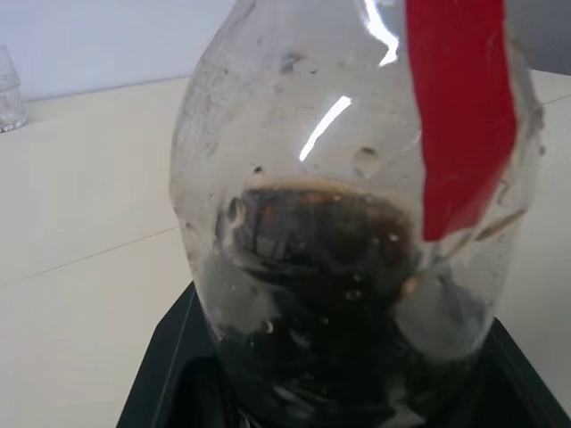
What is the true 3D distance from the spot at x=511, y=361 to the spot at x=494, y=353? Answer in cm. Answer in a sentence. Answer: distance from the spot at x=511, y=361 to the spot at x=494, y=353 is roughly 0.3 cm
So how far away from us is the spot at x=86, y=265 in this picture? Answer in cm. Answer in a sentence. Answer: The distance from the camera to the spot at x=86, y=265 is 19.8 cm.
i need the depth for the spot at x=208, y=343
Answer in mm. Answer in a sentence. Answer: From the viewpoint of this photo, the spot at x=208, y=343 is 64 mm away.
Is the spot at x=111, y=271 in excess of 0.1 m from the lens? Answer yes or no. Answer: Yes.
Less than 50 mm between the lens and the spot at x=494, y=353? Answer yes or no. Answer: No.
